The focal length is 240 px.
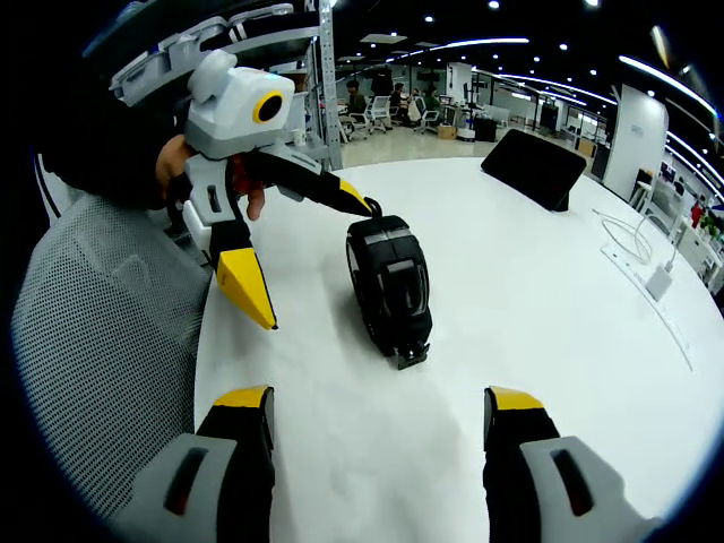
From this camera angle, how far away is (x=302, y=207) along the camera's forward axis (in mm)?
380

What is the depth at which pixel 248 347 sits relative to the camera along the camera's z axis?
7.45 inches

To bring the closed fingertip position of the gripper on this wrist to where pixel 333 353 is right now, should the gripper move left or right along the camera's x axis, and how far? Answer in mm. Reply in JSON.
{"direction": "left", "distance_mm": 35}

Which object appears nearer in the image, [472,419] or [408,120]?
[472,419]

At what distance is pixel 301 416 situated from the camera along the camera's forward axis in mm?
146

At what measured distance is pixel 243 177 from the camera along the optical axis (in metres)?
0.187

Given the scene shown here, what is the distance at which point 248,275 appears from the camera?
0.115 metres

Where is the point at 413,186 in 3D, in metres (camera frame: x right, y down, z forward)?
(0.077, -0.170, 0.417)

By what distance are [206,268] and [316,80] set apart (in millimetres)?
1384

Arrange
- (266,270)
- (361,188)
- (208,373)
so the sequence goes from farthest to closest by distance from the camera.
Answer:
(361,188) → (266,270) → (208,373)

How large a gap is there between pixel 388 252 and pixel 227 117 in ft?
0.461

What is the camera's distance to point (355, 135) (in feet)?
13.194

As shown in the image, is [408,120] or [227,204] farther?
[408,120]

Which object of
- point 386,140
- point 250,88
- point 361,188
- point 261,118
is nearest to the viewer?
point 250,88

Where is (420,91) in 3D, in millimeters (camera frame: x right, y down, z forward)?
(1175, -4536, 4447)

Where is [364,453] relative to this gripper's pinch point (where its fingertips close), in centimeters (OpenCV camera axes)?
(-0.9, 5.3, 0.1)

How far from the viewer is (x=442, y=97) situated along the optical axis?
4.085 m

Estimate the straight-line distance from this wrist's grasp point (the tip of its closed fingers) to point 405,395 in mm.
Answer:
43

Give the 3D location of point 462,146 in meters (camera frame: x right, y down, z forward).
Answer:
(1.571, -2.288, 3.522)

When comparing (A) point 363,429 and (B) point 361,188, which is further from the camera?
(B) point 361,188

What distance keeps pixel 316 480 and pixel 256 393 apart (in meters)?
0.083

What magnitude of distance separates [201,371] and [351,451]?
0.497 feet

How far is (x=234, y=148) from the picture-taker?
5.33 inches

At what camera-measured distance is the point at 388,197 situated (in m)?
0.386

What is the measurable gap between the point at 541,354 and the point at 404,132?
5.227 metres

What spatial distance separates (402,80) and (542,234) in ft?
20.694

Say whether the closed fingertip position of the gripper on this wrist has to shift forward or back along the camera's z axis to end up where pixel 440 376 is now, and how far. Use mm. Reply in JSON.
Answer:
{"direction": "forward", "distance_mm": 39}
